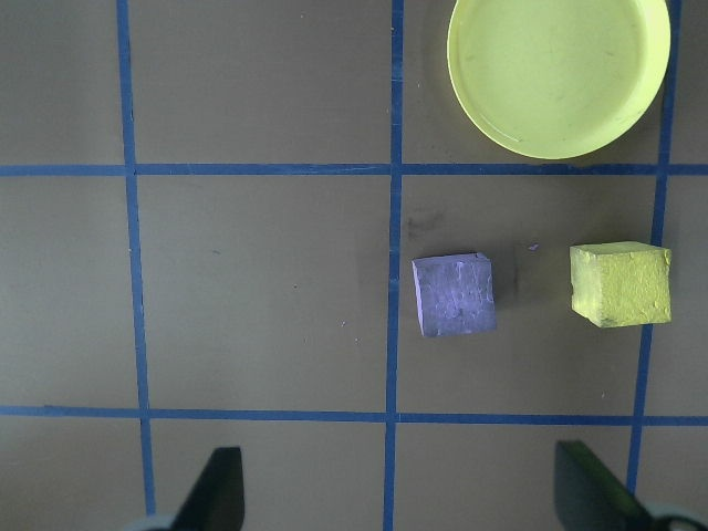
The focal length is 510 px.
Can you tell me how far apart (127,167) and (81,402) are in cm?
23.9

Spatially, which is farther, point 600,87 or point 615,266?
point 600,87

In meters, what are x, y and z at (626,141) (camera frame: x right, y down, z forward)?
(0.237, -0.109, 0.451)

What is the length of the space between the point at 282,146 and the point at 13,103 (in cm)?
24.9

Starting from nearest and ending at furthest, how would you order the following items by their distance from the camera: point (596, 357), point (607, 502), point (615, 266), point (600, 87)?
point (607, 502) → point (615, 266) → point (600, 87) → point (596, 357)

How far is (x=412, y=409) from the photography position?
499 millimetres

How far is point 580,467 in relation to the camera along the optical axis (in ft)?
0.422

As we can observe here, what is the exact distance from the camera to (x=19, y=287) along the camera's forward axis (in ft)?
1.612

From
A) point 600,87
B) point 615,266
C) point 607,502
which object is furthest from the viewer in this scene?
point 600,87

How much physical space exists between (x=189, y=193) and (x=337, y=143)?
14.4cm

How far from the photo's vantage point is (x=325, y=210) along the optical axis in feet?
1.541

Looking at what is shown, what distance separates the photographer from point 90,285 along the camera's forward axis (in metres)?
0.489

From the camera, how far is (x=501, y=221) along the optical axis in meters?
0.466

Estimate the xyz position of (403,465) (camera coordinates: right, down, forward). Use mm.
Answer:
(45, 200, 509)

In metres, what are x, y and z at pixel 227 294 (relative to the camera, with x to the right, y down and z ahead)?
(-0.125, 0.029, 0.486)

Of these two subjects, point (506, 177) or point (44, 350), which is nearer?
point (506, 177)

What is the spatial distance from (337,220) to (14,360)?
35.0 centimetres

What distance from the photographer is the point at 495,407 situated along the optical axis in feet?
1.628

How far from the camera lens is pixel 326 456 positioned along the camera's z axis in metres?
0.510

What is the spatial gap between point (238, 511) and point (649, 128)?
0.462m

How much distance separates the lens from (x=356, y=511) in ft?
1.704

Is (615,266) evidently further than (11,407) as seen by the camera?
No

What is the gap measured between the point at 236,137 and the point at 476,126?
21.5 cm
